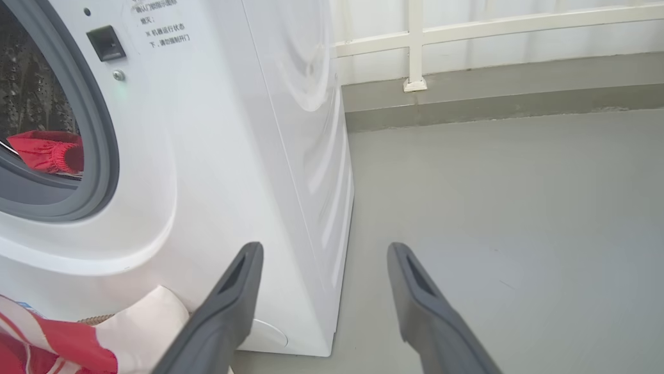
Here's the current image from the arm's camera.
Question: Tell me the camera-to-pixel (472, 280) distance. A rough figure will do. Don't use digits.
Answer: Fifty centimetres

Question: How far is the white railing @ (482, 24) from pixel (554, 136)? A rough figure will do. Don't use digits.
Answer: Thirty-four centimetres

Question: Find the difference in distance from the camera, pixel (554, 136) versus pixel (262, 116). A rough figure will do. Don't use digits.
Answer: Fifty-three centimetres

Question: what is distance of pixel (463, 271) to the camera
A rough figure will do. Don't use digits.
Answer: Fifty-two centimetres

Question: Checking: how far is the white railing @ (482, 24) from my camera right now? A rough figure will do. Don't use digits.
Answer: Eighty-three centimetres

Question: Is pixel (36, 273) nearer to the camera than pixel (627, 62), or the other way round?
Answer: Pixel (36, 273)

